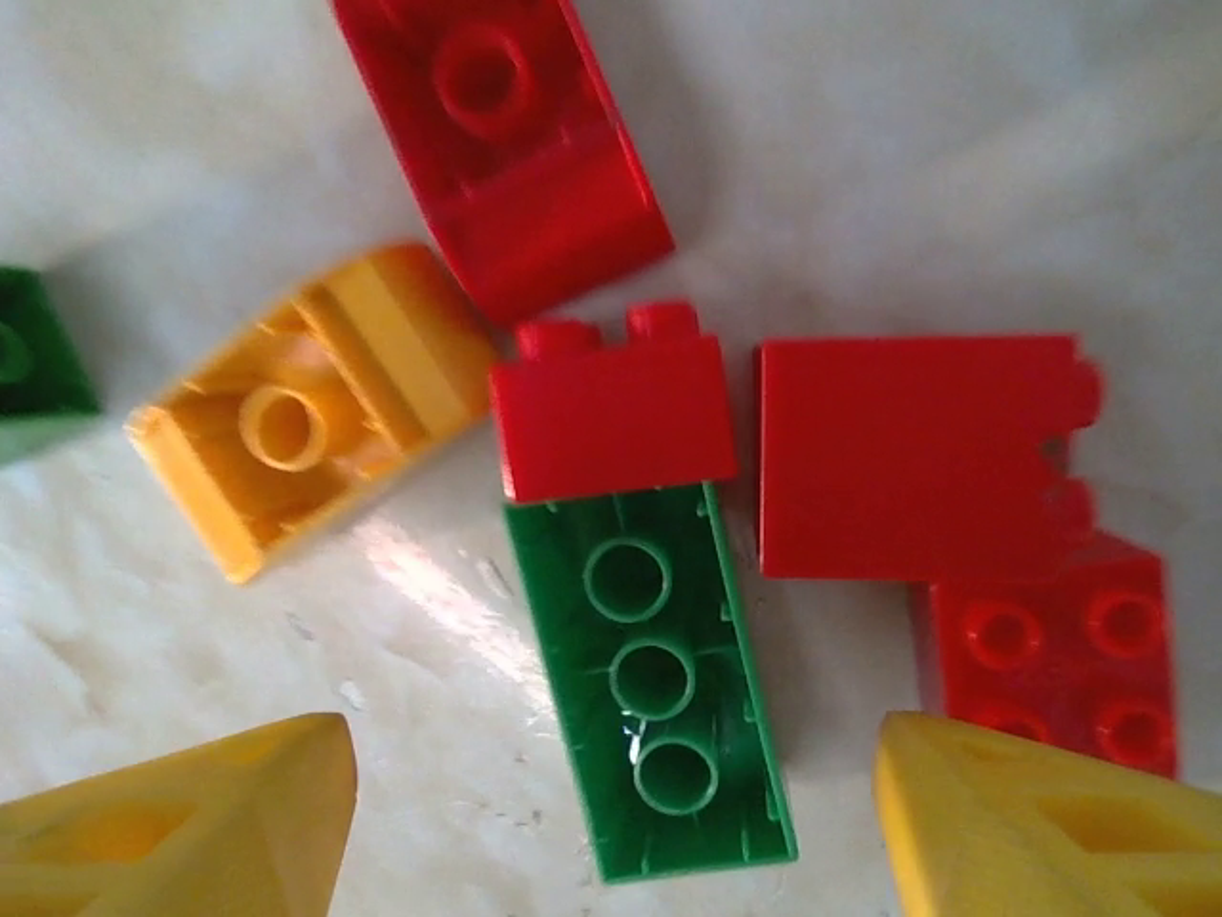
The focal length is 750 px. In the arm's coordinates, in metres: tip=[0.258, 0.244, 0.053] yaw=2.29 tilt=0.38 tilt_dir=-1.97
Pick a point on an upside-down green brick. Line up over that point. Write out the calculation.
Upside-down green brick: at (655, 677)
Where the gripper would land: (640, 680)
Error right in the image: about 0.002 m
Error up in the image: about -0.001 m
Image right, in the arm's axes = (cos(yaw), sin(yaw)) = (cos(2.29), sin(2.29)) = (-0.659, 0.752)
Image up, in the arm's axes = (-sin(yaw), cos(yaw)) = (-0.752, -0.659)
Move = error right * image right + error up * image up = 0.002 * (-0.659, 0.752) + (-0.001) * (-0.752, -0.659) = (-0.001, 0.002) m
Target = tip + move = (0.258, 0.244) + (-0.001, 0.002) = (0.257, 0.246) m
Length of the move = sqrt((-0.001)^2 + 0.002^2) = 0.002 m
Lined up already (within 0.02 m)? 0.002 < 0.02, so yes
